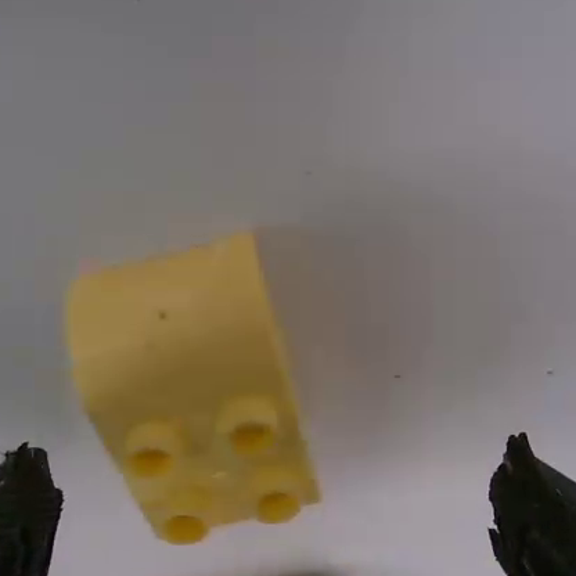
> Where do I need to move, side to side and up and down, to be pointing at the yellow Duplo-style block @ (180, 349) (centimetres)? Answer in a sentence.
Jog 1.4 cm left and 2.8 cm up.
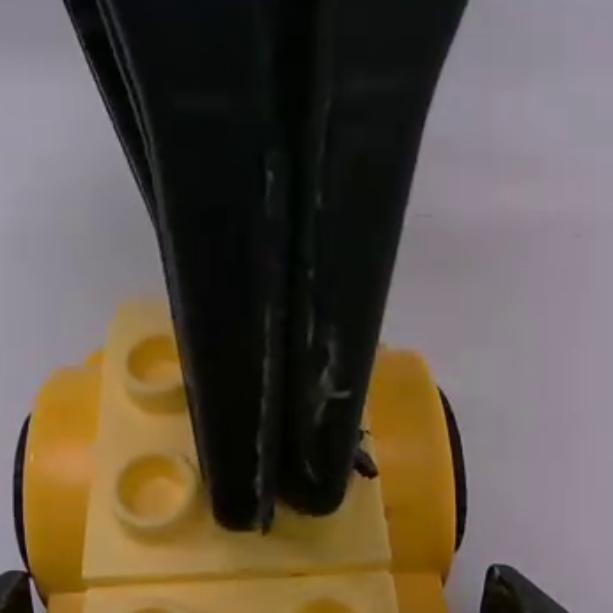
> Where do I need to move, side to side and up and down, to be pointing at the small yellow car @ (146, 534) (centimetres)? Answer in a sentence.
Jog 1.2 cm left and 2.6 cm up.
